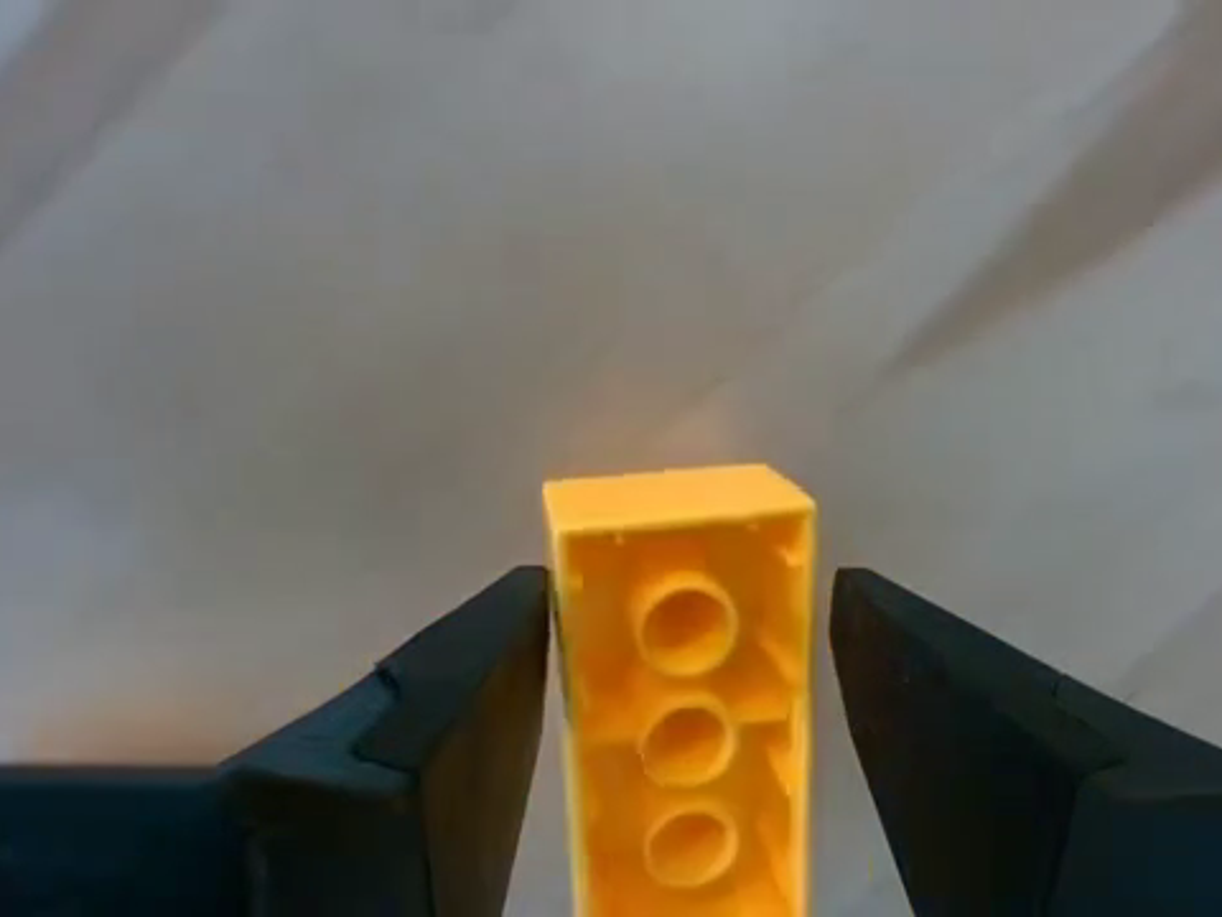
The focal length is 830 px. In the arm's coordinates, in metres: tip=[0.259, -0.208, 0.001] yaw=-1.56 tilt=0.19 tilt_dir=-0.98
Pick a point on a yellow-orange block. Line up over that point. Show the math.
Yellow-orange block: pixel (678, 694)
Where the gripper would land: (705, 610)
Gap right in the picture ~ -0.005 m
Gap up in the picture ~ -0.006 m
Picture right, in the arm's axes = (cos(yaw), sin(yaw)) = (cos(-1.56), sin(-1.56)) = (0.011, -1.000)
Picture up, in the arm's axes = (-sin(yaw), cos(yaw)) = (1.000, 0.011)
Move = gap right * picture right + gap up * picture up = -0.005 * (0.011, -1.000) + (-0.006) * (1.000, 0.011) = (-0.006, 0.005) m
New position = tip + move = (0.259, -0.208) + (-0.006, 0.005) = (0.253, -0.203) m
Length of the move = sqrt((-0.006)**2 + 0.005**2) = 0.008 m
Already lined up (within 0.02 m)? 0.008 < 0.02, so yes
